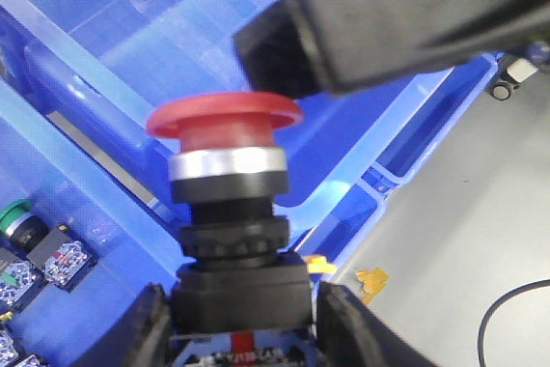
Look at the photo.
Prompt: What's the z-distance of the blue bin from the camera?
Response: 26.1cm

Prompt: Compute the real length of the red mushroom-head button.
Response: 3.6cm

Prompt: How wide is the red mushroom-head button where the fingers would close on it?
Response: 1.2cm

